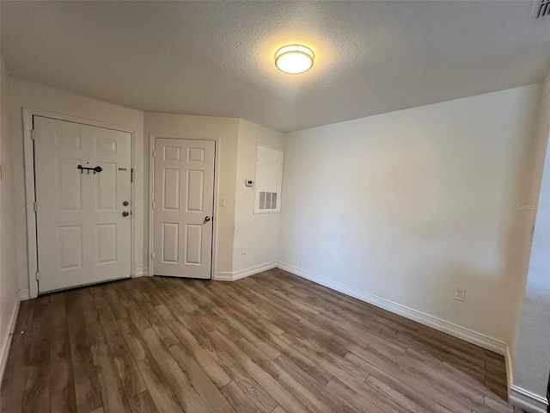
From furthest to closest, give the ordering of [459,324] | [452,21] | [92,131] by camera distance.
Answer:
[92,131] > [459,324] > [452,21]

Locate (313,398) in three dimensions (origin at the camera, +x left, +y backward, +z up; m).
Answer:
(-0.25, -1.43, -1.27)

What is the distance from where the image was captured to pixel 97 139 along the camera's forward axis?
8.83 ft

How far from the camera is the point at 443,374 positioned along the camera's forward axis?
1689 mm

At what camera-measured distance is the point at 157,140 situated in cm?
304

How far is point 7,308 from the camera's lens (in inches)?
70.7

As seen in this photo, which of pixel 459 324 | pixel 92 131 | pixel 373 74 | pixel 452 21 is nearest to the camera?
pixel 452 21

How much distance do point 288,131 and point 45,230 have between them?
3.44 meters

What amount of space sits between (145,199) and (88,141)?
3.05 feet

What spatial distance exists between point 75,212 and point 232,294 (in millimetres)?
2160

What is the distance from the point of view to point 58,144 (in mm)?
2459

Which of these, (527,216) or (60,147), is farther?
(60,147)

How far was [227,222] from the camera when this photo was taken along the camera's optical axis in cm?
320

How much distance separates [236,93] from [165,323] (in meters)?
2.42

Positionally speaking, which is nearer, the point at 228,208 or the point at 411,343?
the point at 411,343

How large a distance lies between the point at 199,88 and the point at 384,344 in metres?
3.04

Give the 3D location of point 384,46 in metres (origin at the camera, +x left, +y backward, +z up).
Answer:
(-0.73, -1.45, 1.07)

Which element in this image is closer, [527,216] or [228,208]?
[527,216]

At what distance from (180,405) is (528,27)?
3.05m

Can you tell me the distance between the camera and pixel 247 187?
3299mm

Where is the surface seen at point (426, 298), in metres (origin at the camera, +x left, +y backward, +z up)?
(-1.64, -2.34, -0.99)

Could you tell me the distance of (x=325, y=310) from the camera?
254 cm

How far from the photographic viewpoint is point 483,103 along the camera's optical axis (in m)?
2.01
